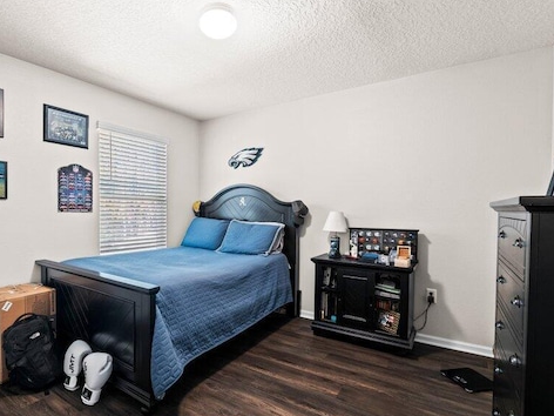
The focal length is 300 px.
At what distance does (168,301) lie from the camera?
5.81 feet

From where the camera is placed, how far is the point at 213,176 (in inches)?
163

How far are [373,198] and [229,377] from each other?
2129mm

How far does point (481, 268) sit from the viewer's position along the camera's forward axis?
2745 mm

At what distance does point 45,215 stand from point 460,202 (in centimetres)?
365

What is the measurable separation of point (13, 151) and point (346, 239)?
124 inches

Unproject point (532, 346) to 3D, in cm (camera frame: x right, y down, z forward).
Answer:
(75, 42, 99)

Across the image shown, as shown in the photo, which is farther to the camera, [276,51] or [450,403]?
[276,51]

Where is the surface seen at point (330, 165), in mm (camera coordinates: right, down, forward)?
(551, -460, 3375)

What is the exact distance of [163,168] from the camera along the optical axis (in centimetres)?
367

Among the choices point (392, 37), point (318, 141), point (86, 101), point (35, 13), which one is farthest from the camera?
point (318, 141)

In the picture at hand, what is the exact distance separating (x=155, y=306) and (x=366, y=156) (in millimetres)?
2470

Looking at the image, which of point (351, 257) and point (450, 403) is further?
point (351, 257)

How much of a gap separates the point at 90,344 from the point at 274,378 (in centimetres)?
133

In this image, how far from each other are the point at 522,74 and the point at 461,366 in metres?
2.32

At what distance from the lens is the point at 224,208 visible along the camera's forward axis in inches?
154

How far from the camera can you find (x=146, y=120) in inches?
135

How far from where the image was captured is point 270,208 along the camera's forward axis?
361 centimetres

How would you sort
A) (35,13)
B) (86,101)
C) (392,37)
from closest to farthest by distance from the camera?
(35,13)
(392,37)
(86,101)

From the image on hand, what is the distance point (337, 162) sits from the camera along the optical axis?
3341mm

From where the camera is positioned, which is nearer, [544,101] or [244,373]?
[244,373]

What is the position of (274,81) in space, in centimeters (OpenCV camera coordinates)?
(-5, -124, 302)

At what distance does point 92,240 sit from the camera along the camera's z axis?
283cm
